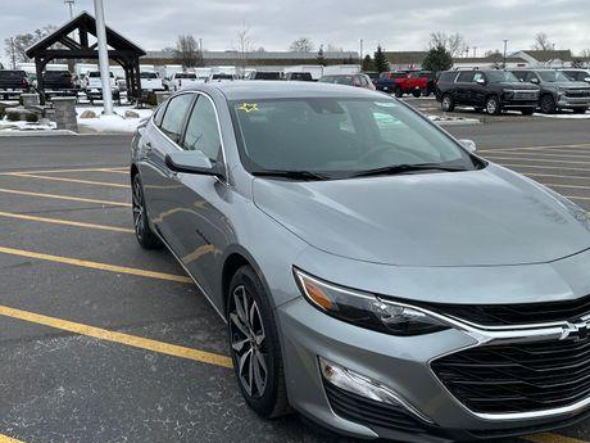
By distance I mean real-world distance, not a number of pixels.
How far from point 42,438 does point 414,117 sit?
3133 millimetres

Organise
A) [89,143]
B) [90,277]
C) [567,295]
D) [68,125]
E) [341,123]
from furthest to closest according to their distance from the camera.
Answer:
[68,125]
[89,143]
[90,277]
[341,123]
[567,295]

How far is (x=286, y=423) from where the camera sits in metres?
3.00

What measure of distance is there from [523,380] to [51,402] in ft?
7.76

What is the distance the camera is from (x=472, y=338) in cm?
225

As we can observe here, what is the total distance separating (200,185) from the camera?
379 centimetres

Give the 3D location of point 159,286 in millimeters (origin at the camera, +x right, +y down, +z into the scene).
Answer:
(-1074, 519, 4861)

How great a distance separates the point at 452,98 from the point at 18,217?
23.1m

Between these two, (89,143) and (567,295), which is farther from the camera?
(89,143)

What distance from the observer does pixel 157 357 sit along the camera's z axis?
371 cm

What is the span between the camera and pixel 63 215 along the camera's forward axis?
23.7 ft

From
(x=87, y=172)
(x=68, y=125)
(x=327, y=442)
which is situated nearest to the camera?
(x=327, y=442)

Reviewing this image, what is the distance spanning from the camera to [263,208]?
3.01 meters

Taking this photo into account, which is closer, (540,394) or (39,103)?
(540,394)

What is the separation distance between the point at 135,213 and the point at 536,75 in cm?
2560

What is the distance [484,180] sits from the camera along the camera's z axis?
3.44 m

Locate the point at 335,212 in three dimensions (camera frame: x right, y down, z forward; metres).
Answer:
(0.19, -0.04, 2.84)

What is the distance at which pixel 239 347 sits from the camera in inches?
125

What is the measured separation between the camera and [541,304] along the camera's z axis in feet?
7.54

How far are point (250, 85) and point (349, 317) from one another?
269 cm

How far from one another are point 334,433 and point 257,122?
2.00m

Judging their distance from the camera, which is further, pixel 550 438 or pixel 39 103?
pixel 39 103

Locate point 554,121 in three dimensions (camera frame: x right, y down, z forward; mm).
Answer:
(9892, -3813, 22921)
